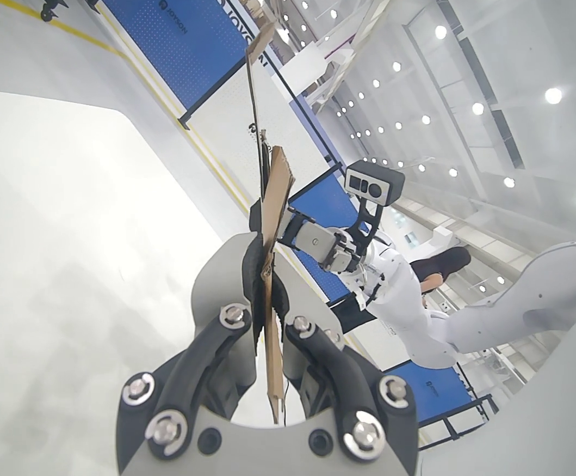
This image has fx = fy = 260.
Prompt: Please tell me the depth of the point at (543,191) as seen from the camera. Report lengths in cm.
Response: 465.5 cm

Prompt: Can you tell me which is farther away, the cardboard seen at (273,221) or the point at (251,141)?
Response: the point at (251,141)

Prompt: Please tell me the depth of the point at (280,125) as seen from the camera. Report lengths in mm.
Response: 2805 mm

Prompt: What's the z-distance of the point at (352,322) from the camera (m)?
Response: 2.302 m

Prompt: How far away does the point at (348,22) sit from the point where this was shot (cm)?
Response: 508.2 cm

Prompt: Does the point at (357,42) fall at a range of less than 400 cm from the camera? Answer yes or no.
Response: no

